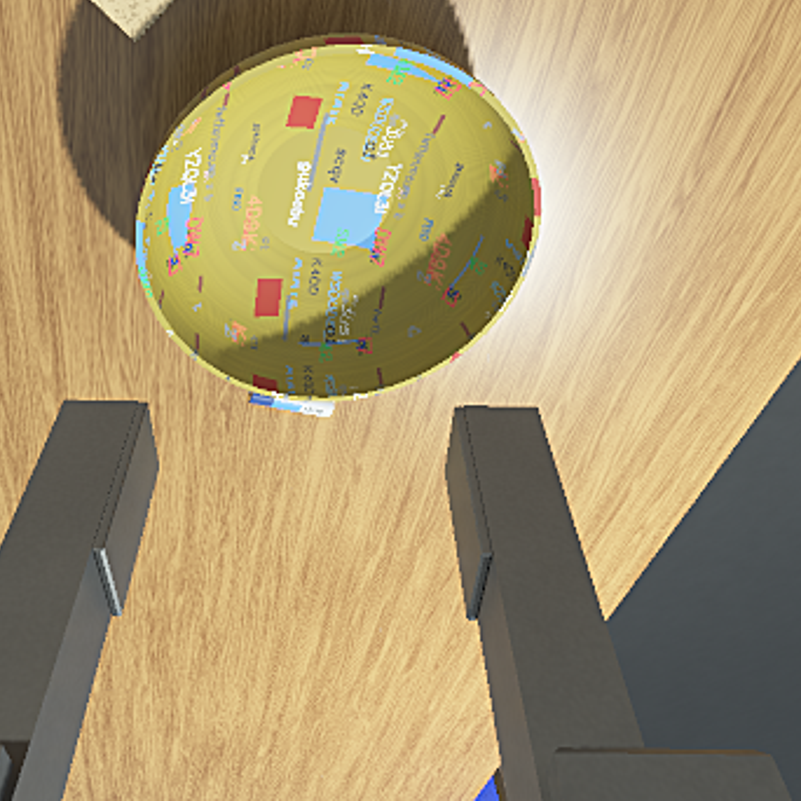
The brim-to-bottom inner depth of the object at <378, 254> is 7.1 centimeters.
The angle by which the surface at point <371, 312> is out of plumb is 54 deg.
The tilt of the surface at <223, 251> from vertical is 60 deg.
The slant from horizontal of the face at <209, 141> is 35 deg.
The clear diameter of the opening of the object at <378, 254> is 21.8 centimeters.
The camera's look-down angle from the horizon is 45 deg.
